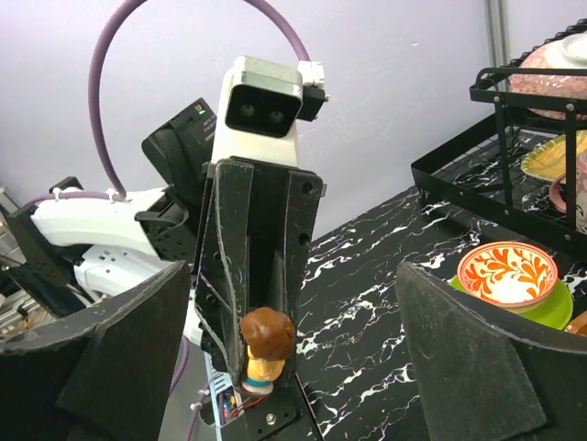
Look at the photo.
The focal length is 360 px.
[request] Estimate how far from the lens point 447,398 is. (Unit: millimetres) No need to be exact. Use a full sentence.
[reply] Point 447,398 is at a depth of 98 mm.
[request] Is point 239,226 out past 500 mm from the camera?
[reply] No.
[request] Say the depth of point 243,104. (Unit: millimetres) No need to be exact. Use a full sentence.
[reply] The camera sees point 243,104 at a depth of 212 mm.
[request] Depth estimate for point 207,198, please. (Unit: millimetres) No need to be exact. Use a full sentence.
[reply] In this image, the depth of point 207,198 is roughly 232 mm.
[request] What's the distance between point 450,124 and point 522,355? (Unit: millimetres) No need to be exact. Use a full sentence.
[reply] A straight line from point 450,124 to point 522,355 would be 878 mm long.
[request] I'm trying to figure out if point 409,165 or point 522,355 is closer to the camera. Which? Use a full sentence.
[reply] Of point 409,165 and point 522,355, the one in front from the camera's view is point 522,355.
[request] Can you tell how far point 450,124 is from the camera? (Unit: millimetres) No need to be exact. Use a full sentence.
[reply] The z-distance from the camera to point 450,124 is 841 mm.
